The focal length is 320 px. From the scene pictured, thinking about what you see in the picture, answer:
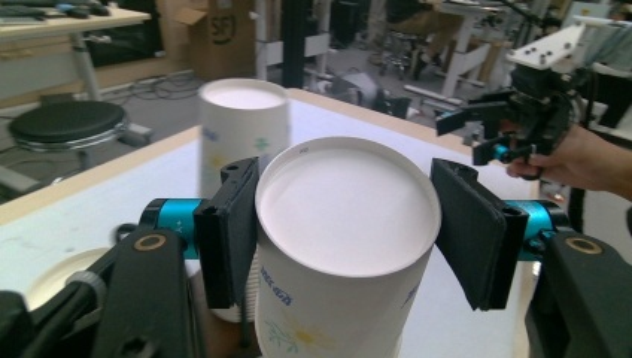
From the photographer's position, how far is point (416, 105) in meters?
2.52

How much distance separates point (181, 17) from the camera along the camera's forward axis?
2408 mm

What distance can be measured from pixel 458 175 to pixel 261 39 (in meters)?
2.42

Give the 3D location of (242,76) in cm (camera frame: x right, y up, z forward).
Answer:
(-62.9, 86.8, 274.7)

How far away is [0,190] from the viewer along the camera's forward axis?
1292 millimetres

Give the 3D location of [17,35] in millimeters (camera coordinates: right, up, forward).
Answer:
(-984, 473, 1060)

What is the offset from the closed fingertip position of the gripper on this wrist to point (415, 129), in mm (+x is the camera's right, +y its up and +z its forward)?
(200, 113, 574)

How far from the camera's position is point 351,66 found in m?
3.33

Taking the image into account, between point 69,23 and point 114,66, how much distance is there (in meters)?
1.32

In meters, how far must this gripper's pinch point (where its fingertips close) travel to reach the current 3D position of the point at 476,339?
0.26

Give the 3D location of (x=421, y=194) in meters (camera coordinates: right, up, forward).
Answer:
(0.032, -0.005, 0.099)

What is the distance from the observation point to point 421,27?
9.027ft

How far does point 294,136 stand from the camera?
591 mm

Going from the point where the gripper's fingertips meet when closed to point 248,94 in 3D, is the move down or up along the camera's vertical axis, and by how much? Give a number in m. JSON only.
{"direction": "up", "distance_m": 0.061}

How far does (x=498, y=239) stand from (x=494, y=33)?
359.8cm

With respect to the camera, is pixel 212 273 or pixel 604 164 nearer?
pixel 212 273

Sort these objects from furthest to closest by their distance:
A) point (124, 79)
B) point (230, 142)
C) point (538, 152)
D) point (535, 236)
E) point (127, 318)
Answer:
point (124, 79), point (538, 152), point (230, 142), point (535, 236), point (127, 318)

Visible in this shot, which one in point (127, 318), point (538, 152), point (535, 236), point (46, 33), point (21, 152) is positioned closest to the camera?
point (127, 318)

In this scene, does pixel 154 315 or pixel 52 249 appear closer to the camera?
pixel 154 315

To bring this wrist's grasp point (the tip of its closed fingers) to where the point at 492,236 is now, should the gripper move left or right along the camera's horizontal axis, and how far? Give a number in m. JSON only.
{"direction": "right", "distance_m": 0.031}

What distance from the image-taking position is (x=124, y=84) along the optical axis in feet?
8.05

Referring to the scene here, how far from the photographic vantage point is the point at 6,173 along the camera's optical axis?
1322 mm

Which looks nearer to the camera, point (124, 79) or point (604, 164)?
point (604, 164)

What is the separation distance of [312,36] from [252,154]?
8.775 feet

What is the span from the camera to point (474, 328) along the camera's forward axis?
30.0 cm

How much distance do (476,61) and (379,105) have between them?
1.35m

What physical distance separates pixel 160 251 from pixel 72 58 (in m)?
2.08
